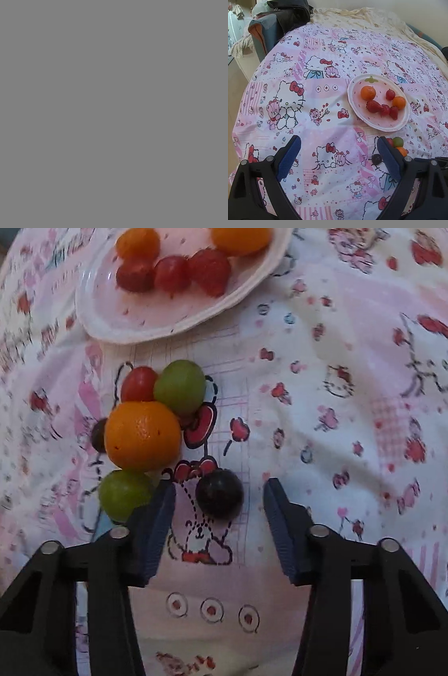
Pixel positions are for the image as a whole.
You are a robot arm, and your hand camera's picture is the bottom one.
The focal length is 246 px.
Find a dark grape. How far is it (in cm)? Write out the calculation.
Location: (219, 492)
Edge pixels: (206, 473), (234, 515)
Apparent size = √((234 − 206)² + (515 − 473)²) = 50 px
True size ≈ 2.6 cm
Depth = focal length × true size ÷ apparent size = 246 × 2.6 ÷ 50 = 12.8 cm
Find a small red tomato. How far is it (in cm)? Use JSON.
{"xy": [138, 384], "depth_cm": 14.7}
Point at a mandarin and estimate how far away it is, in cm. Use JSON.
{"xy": [142, 435], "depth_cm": 11.8}
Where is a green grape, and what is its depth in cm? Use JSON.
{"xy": [180, 387], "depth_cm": 13.5}
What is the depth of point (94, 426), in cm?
16.7
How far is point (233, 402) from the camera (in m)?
0.144
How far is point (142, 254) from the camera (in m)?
0.175
